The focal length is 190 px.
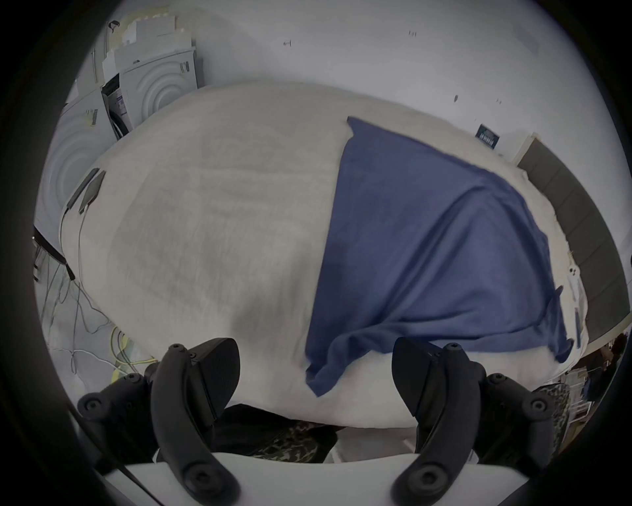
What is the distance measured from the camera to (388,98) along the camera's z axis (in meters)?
0.756

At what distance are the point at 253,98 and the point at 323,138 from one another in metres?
0.393

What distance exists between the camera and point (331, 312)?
6.00 inches

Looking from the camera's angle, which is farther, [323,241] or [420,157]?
[420,157]

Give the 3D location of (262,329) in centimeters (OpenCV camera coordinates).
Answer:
(-4.5, 6.3, 14.1)

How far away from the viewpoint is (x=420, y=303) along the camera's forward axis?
0.161m

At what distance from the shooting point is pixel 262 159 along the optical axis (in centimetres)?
25.6

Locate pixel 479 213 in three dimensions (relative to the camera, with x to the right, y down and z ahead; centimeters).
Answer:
(29.6, -7.2, 25.0)

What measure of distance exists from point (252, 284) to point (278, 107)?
1.597 ft

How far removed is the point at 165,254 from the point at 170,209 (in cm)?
7.2

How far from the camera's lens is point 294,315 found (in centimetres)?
15.0

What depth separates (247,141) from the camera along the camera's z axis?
287mm

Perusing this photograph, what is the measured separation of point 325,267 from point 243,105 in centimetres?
54.8

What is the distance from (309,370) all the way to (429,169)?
15.21 inches

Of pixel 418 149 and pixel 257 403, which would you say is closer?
pixel 257 403

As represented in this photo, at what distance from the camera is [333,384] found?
0.407 feet

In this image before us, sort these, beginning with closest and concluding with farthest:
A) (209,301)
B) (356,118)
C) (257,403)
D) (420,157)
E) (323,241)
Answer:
(257,403) → (209,301) → (323,241) → (420,157) → (356,118)

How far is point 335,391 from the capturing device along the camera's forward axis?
0.404ft

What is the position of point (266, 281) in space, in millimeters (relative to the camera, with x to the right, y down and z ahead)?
(-45, 25, 163)

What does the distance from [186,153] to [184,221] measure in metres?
0.192

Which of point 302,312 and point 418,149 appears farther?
point 418,149

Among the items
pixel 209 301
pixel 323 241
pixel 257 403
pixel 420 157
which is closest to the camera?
pixel 257 403

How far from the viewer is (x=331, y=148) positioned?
0.952ft
